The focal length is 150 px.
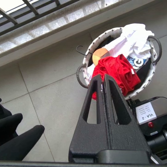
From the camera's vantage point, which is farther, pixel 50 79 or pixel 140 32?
pixel 50 79

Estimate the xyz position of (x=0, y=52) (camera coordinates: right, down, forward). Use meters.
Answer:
(-0.518, -0.192, 0.951)

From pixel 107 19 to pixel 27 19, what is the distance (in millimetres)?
515

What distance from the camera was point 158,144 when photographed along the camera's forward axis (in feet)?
2.795

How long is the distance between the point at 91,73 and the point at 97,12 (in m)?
0.387

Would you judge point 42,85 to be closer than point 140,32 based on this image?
No

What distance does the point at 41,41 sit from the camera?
1004 mm

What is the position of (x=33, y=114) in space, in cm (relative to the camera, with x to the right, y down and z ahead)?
(-40.1, 25.3, 122.3)

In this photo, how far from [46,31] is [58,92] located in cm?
47.4

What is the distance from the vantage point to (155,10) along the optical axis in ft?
3.555

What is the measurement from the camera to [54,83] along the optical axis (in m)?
1.195

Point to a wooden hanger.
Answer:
[100, 53]

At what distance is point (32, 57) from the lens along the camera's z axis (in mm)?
1212

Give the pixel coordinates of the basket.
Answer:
(86, 56)

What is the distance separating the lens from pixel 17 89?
123.6 cm

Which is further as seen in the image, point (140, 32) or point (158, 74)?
point (158, 74)

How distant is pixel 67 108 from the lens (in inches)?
46.61

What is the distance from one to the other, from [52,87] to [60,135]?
39.2 cm

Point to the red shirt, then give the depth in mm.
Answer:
(118, 70), 687 mm

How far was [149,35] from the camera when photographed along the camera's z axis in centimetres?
70.6

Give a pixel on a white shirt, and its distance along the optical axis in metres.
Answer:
[132,41], 0.746 metres
